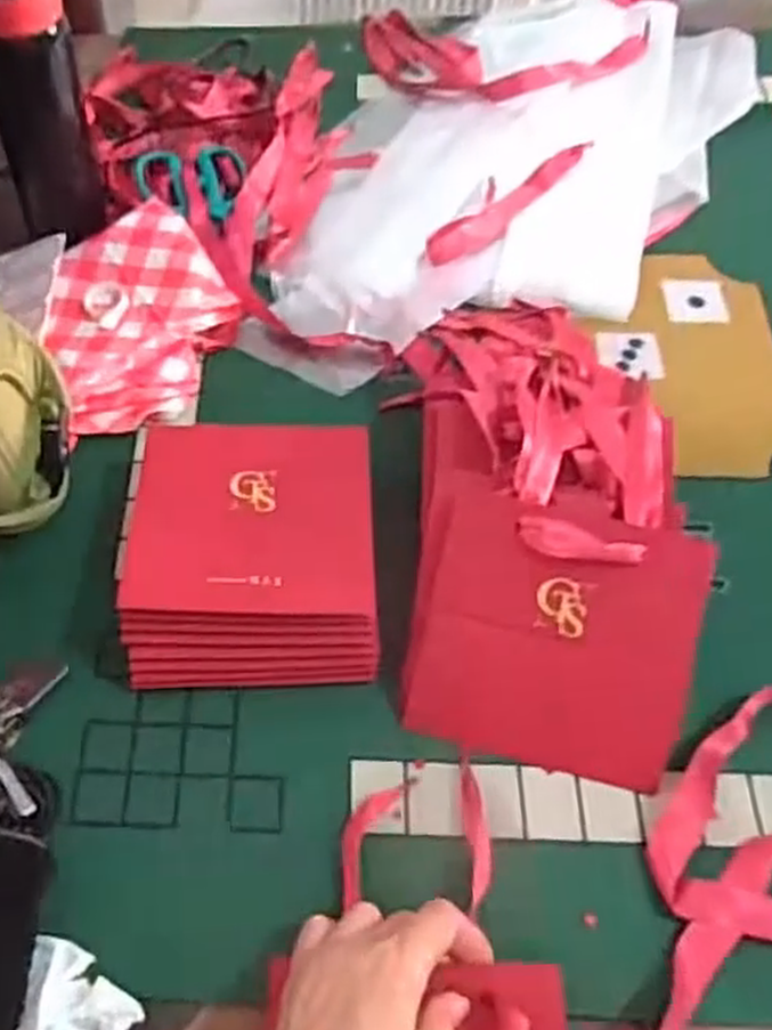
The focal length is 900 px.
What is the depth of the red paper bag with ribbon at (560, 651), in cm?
49.4
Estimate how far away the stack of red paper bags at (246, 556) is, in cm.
53.5
